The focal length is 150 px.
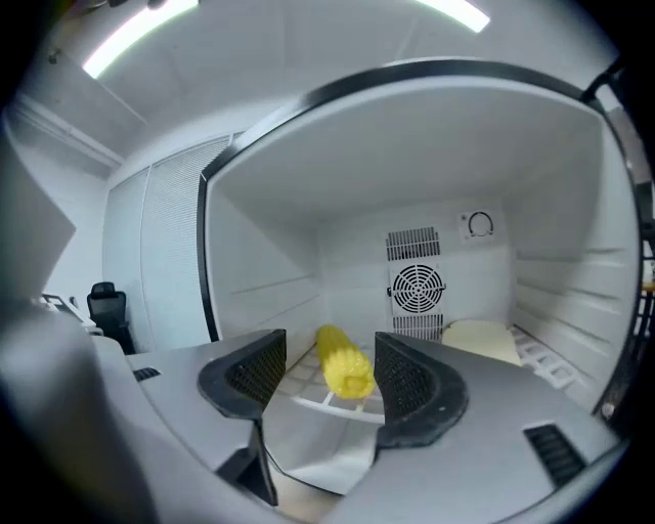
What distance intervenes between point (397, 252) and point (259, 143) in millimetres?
237

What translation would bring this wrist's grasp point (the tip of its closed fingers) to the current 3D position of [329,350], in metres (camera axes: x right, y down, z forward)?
(0.007, 0.053, 0.056)

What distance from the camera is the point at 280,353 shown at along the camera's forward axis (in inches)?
3.27

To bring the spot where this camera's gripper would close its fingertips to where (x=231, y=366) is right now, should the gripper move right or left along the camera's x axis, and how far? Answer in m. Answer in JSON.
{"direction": "left", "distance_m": 0.027}

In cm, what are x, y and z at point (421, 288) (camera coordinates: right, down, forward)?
(14.6, 4.8, 22.2)

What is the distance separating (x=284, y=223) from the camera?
0.677 feet

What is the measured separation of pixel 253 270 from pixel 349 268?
0.17 metres

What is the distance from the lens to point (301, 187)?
0.477ft

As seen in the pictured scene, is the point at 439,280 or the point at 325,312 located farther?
the point at 325,312

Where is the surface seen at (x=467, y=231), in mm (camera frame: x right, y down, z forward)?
(222, -42, 198)

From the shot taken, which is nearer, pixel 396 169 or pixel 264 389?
pixel 264 389

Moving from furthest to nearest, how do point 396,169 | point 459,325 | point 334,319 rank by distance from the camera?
1. point 334,319
2. point 459,325
3. point 396,169

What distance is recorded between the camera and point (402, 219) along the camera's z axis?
0.776ft

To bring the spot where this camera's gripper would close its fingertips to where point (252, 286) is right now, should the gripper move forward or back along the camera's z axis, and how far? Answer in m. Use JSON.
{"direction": "forward", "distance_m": 0.048}

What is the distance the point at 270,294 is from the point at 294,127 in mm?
168

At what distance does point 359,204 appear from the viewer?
0.20m

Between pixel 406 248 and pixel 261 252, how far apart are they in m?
0.22

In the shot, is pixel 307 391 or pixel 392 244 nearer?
pixel 307 391

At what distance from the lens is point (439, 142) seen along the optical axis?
0.09 metres

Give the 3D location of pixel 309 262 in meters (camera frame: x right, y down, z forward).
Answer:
(-0.034, 0.007, 0.267)

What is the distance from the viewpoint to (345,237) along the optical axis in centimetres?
27.8

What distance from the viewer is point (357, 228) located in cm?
26.8

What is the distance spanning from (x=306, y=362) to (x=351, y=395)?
0.10 meters

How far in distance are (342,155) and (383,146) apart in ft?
0.10

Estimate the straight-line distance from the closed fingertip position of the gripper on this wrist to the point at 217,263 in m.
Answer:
0.11

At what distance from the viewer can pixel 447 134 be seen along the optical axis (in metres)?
0.08

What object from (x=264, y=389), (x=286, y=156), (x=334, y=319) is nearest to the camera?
(x=264, y=389)
